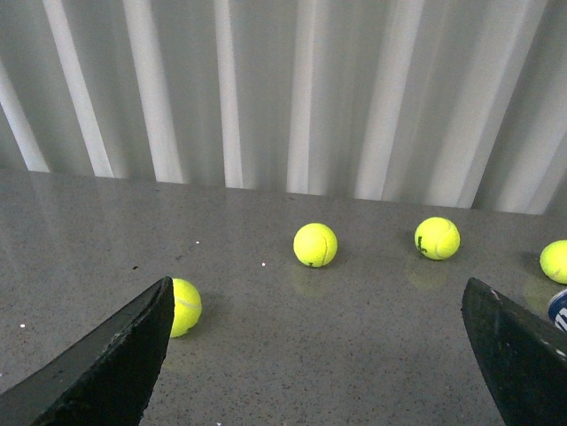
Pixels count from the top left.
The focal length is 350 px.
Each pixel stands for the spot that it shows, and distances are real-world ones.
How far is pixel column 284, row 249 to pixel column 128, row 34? 48.0 cm
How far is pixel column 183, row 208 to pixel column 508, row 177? 65.4 cm
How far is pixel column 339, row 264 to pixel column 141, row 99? 50.1 cm
